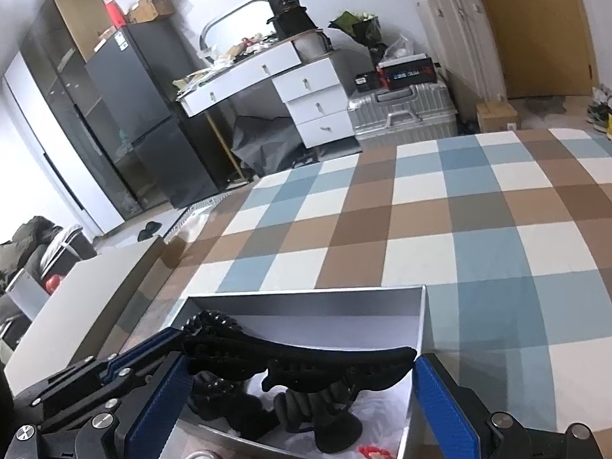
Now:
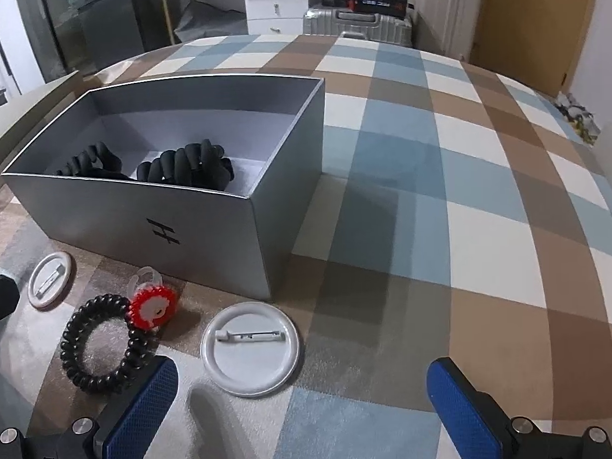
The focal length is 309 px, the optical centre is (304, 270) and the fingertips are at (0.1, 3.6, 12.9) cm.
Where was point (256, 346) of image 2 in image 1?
out of view
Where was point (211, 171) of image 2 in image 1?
[347, 408]
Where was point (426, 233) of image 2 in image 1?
[533, 390]
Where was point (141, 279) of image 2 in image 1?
out of view
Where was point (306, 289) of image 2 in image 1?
out of view
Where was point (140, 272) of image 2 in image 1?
out of view
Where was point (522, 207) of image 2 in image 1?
out of view
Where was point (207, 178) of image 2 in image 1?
[346, 416]
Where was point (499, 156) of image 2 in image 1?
[585, 256]
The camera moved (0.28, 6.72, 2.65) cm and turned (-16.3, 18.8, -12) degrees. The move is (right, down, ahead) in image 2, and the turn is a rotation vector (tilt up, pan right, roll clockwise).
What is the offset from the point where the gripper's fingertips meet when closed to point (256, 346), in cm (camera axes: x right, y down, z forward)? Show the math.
Match in image 1: out of view, so can't triangulate
Depth by eye ≈ 12.5 cm
Right of the camera = (x - centre x) * depth / focal length = (256 - 304) * 12.5 / 309 = -1.9 cm
Down from the camera = (y - centre y) * depth / focal length = (346 - 270) * 12.5 / 309 = 3.1 cm
From the fingertips = (right, down, depth) - fingertips = (-1.9, 3.1, 12.5) - (0.1, 3.6, 12.9) = (-2.0, -0.5, -0.4) cm
If I closed now, would that point be between the fingertips? maybe
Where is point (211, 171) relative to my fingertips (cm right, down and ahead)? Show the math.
Match in image 1: (347, 408)
Lens distortion: too large to triangulate
Depth by eye ≈ 13.5 cm
Right of the camera ≈ -4.4 cm
Down from the camera ≈ -4.7 cm
From the fingertips = (right, down, depth) - fingertips = (-4.4, -4.7, 13.5) - (0.1, 3.6, 12.9) = (-4.5, -8.3, 0.6) cm
If I closed now, would that point be between the fingertips? no
